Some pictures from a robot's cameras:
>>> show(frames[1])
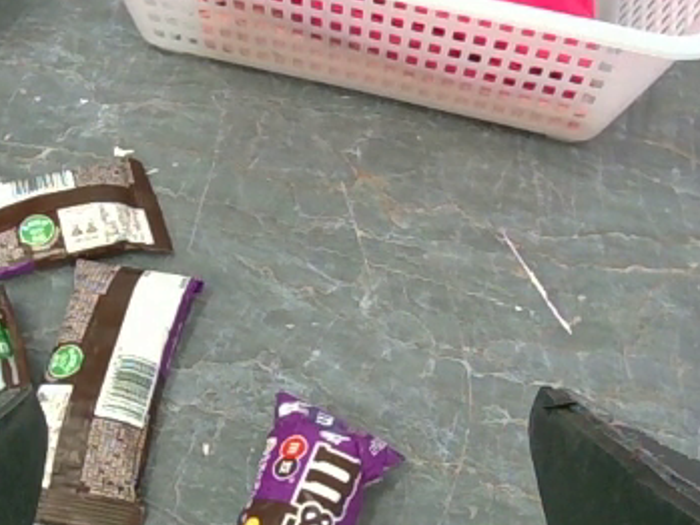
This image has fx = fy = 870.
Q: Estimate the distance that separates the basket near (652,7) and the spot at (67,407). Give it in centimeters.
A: Approx. 38.7 cm.
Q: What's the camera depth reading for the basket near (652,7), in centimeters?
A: Approx. 50.9 cm.
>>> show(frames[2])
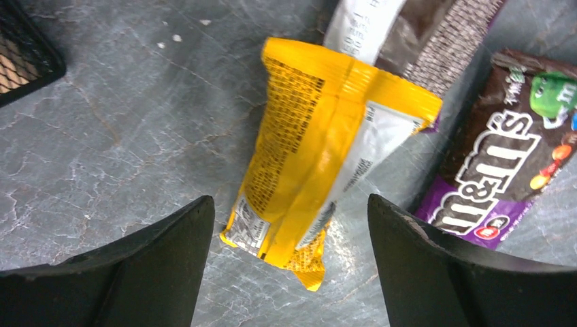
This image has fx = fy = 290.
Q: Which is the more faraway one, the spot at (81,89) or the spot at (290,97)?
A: The spot at (81,89).
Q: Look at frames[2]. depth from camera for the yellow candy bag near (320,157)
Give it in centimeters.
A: Approx. 10.7 cm.
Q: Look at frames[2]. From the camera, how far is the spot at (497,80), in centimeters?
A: Approx. 11.6 cm.
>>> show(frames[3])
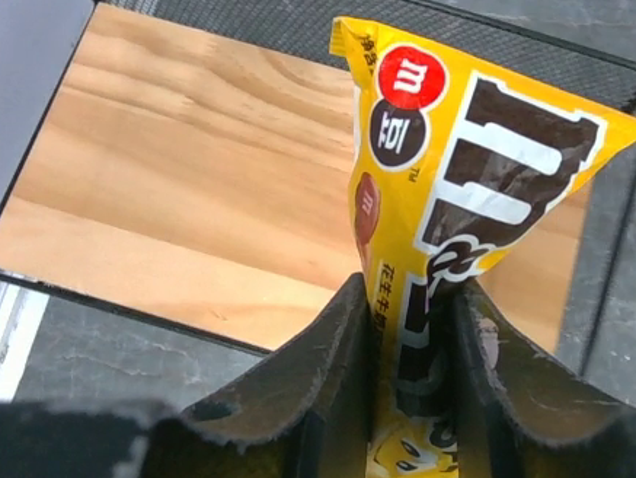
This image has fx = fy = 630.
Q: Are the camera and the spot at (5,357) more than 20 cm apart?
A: Yes.
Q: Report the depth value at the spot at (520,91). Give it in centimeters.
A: Approx. 10.4 cm.
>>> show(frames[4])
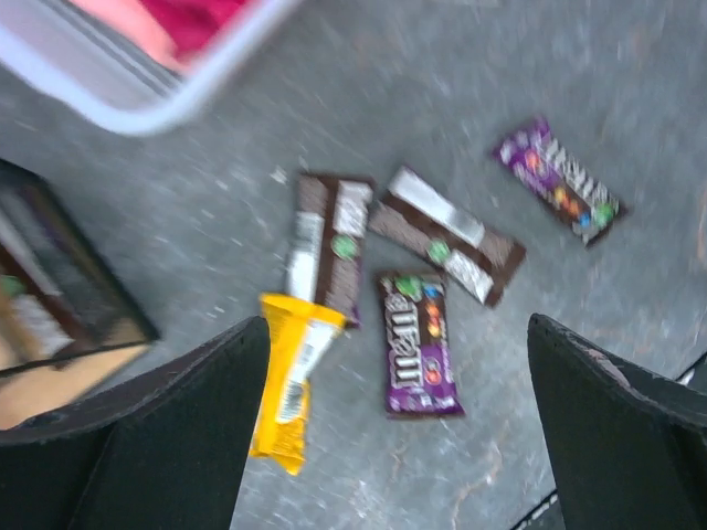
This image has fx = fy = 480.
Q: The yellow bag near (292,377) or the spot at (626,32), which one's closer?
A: The yellow bag near (292,377).
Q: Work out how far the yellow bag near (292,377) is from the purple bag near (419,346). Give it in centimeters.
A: Approx. 9.9 cm.
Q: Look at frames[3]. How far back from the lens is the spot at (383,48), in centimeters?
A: Approx. 10.9 cm.
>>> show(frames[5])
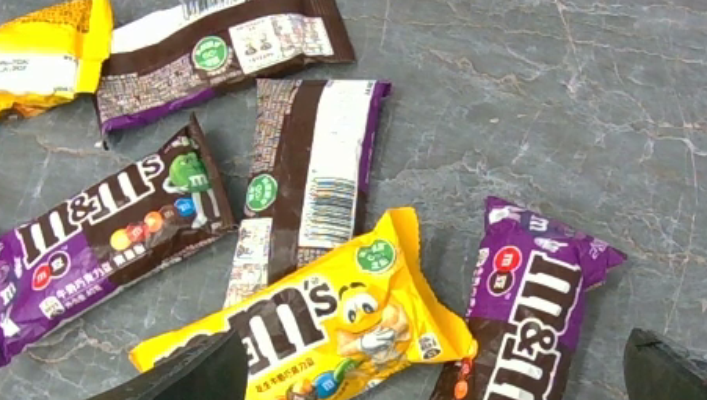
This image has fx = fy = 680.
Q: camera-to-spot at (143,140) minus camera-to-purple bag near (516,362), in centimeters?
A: Approx. 11.0 cm.
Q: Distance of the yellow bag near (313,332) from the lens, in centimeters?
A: Approx. 25.5 cm.
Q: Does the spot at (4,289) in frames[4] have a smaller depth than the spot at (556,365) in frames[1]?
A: Yes.
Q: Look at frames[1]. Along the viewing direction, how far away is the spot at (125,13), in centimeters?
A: Approx. 53.8 cm.
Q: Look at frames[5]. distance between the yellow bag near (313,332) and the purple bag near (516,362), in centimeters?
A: Approx. 7.6 cm.
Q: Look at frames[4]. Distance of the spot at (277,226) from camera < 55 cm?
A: Yes.
